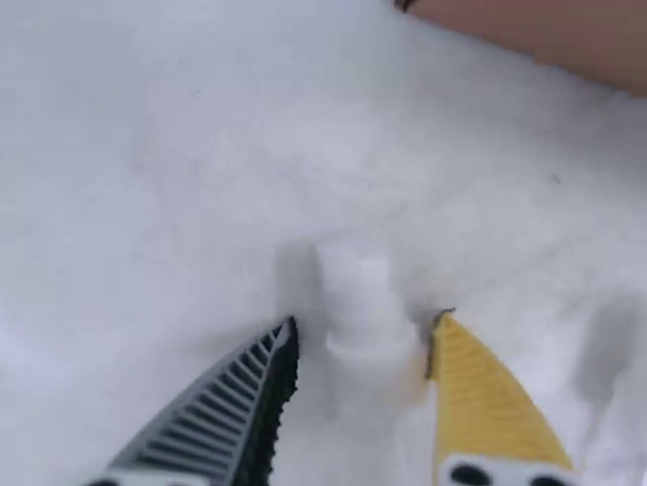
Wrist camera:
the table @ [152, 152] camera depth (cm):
11.1
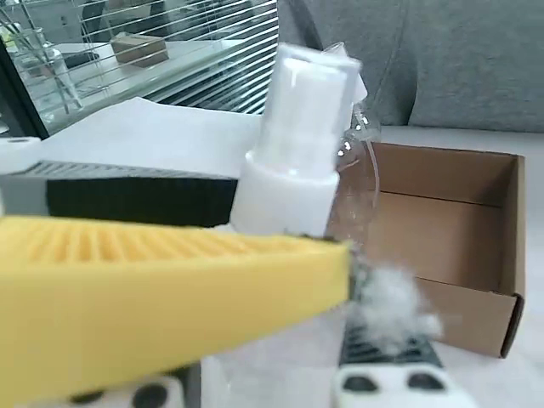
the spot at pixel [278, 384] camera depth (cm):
22.6
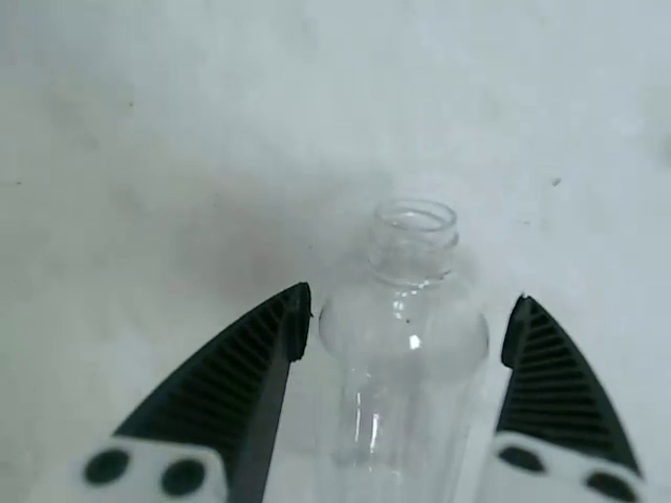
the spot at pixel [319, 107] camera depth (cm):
11.8
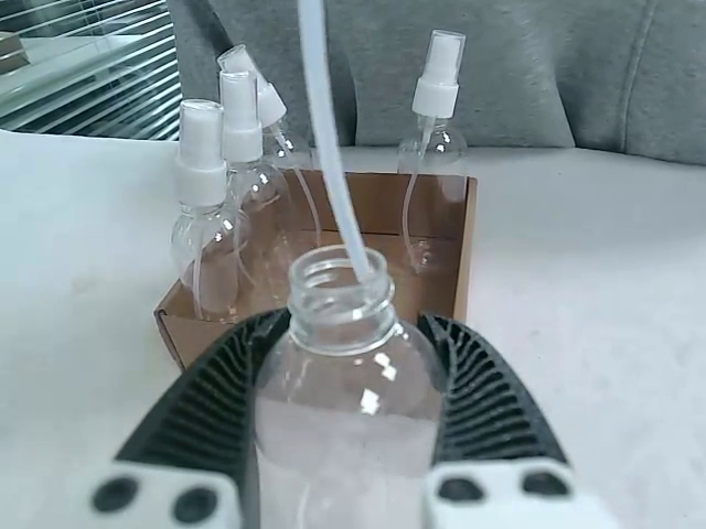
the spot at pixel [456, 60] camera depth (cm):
25.6
